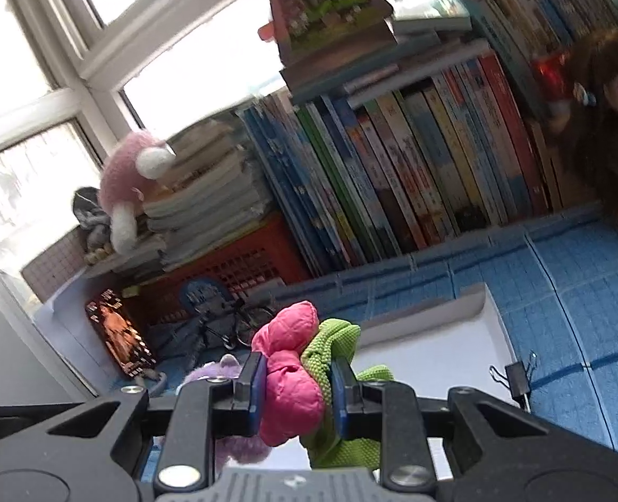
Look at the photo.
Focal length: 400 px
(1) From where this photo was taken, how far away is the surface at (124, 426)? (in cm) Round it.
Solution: 7 centimeters
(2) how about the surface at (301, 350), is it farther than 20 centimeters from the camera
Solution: nope
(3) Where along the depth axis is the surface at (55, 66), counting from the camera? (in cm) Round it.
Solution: 69 centimeters
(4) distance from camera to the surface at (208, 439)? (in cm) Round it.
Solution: 7 centimeters
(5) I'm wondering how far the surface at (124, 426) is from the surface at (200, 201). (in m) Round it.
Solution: 0.50 meters
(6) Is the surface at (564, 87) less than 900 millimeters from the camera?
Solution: yep
